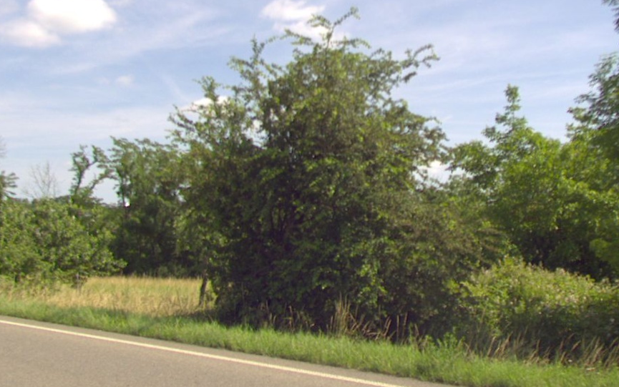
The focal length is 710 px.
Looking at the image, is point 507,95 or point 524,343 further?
point 507,95

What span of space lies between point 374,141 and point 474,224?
2.54 metres

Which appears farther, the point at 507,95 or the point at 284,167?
the point at 507,95

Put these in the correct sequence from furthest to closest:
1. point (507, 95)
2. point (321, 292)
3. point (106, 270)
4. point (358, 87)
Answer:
point (106, 270), point (507, 95), point (321, 292), point (358, 87)

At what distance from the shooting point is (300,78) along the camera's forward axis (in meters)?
12.7

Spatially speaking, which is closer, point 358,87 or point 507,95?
point 358,87

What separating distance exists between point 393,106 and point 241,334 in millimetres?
5312

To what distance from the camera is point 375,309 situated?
1196 centimetres

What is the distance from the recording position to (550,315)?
55.0 ft

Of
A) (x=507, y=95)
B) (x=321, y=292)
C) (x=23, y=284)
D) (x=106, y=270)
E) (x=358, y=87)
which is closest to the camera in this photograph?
(x=358, y=87)

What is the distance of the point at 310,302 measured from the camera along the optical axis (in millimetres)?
12241

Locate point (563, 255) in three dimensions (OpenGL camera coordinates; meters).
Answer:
(8.60, -2.05, -23.98)

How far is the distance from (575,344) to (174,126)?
9.93m

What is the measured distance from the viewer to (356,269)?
11841 mm

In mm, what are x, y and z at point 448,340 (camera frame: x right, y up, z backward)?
(2381, -2453, -12140)

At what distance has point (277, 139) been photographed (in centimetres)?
1328

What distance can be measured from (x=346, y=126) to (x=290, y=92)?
4.34 feet

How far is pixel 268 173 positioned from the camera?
1264 centimetres

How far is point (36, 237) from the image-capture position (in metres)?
30.8

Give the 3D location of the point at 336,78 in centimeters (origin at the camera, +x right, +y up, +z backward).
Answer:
(44, 177, -1138)

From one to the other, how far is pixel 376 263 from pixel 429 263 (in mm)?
1048

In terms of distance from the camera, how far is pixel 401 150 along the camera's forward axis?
1259cm

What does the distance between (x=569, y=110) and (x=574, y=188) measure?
11.7 ft
